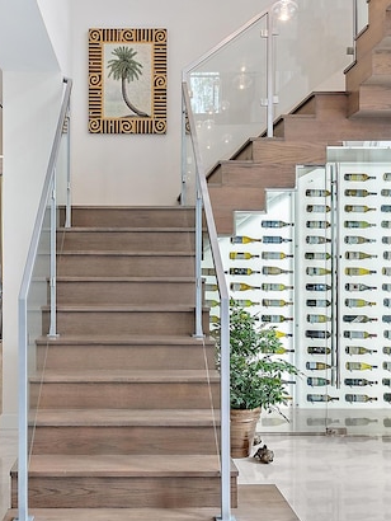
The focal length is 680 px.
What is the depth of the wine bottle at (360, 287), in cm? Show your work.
Edge pixels: (344, 287), (376, 287)
True size ≈ 26.4 cm
Apparent size = 376 − 344 = 32 px
Distance from the camera = focal length × true size / apparent size = 680 × 26.4 / 32 = 561.0 cm
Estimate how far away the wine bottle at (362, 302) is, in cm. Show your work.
Edge pixels: (344, 303), (376, 303)
True size ≈ 25.9 cm
Apparent size = 376 − 344 = 32 px
Distance from the camera = focal length × true size / apparent size = 680 × 25.9 / 32 = 550.4 cm
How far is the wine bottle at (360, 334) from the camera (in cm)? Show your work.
Edge pixels: (342, 334), (377, 335)
True size ≈ 28.4 cm
Apparent size = √((377 − 342)² + (335 − 334)²) = 35 px
Distance from the camera = focal length × true size / apparent size = 680 × 28.4 / 35 = 551.8 cm
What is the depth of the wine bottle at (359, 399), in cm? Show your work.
Edge pixels: (344, 398), (377, 399)
True size ≈ 27.0 cm
Apparent size = √((377 − 344)² + (399 − 398)²) = 33 px
Distance from the camera = focal length × true size / apparent size = 680 × 27.0 / 33 = 556.4 cm
